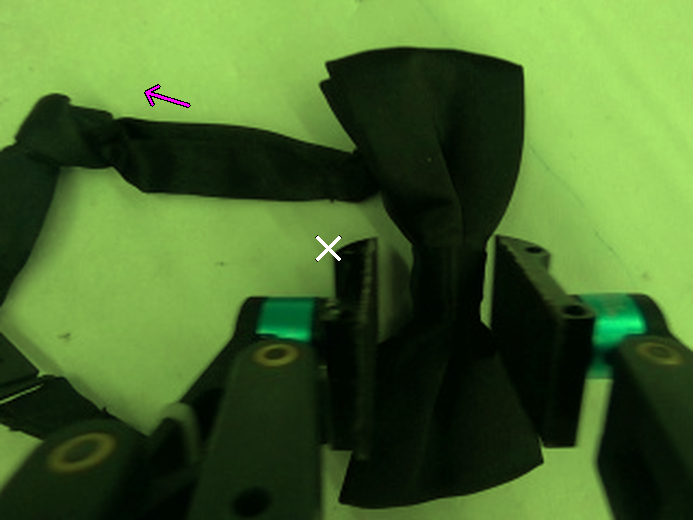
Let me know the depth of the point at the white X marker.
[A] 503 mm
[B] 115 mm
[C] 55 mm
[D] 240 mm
[B] 115 mm
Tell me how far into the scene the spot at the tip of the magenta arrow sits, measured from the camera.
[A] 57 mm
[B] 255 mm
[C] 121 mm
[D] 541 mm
[C] 121 mm
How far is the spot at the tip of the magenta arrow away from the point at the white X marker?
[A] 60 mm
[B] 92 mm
[A] 60 mm
